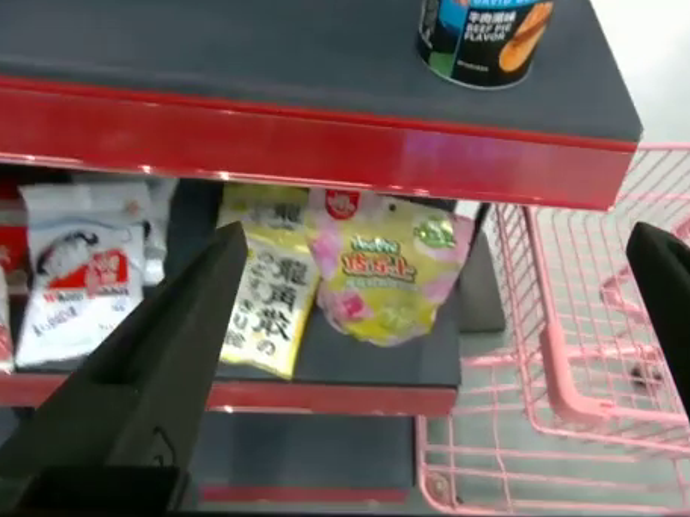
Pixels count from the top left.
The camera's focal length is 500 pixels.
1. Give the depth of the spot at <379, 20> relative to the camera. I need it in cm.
29.6 cm
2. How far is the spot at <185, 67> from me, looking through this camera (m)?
0.256 m
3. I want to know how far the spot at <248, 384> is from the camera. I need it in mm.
604 mm
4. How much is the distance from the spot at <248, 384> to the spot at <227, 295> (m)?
0.514 m
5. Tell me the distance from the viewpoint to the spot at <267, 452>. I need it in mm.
938 mm
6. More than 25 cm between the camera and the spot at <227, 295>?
Nope
